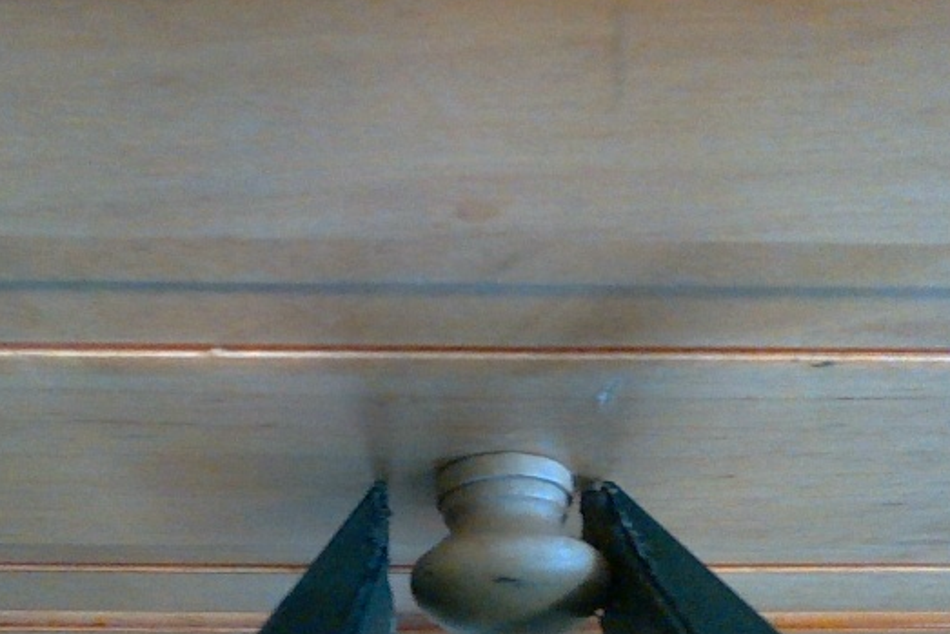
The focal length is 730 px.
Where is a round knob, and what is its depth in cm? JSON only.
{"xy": [509, 578], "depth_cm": 8.1}
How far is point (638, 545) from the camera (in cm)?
7.9
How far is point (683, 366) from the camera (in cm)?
7.4
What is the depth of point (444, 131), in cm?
5.3
